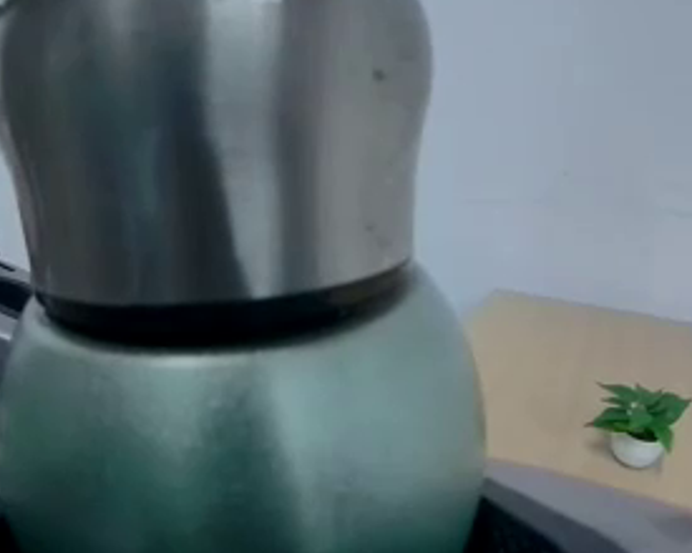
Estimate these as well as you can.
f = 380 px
<question>Depth-wise, the point at x=466, y=172 or the point at x=242, y=503: which comes first?
(a) the point at x=466, y=172 (b) the point at x=242, y=503</question>
<answer>b</answer>
<question>The point at x=265, y=453 is how far from the camera?
(a) 2.6 centimetres (b) 5.3 centimetres (c) 3.7 centimetres (d) 7.5 centimetres</question>
<answer>d</answer>
<question>What's the length of the vector from the point at x=13, y=224 to the point at x=288, y=400?
(a) 111.9 centimetres (b) 293.9 centimetres (c) 181.4 centimetres</question>
<answer>c</answer>
<question>distance from camera to the point at x=104, y=295?
(a) 61.3 centimetres (b) 15.1 centimetres (c) 30.4 centimetres (d) 7.5 centimetres</question>
<answer>d</answer>
<question>Checking: how far is the point at x=207, y=463 from my camera right now?
(a) 7.1 centimetres (b) 5.0 centimetres</question>
<answer>a</answer>
<question>Compare the depth of the point at x=13, y=224 and the point at x=288, y=400. Which is farther?
(a) the point at x=288, y=400 (b) the point at x=13, y=224</question>
<answer>b</answer>
